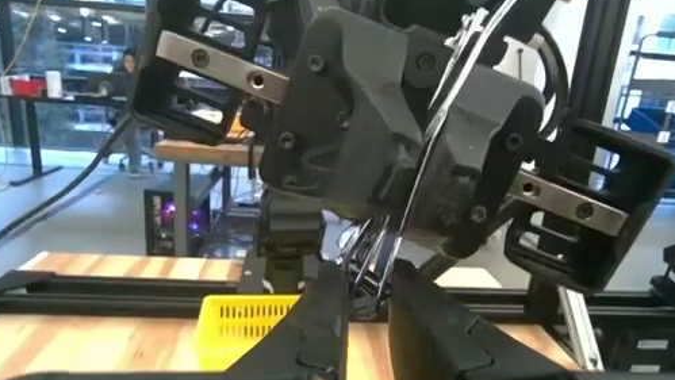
* **farther target (the point at x=98, y=88, the point at x=229, y=210):** the point at x=98, y=88
* **deeper object, the point at x=242, y=56 vs the point at x=654, y=108:** the point at x=654, y=108
* **the point at x=299, y=212 distance from viewpoint:** 0.53m
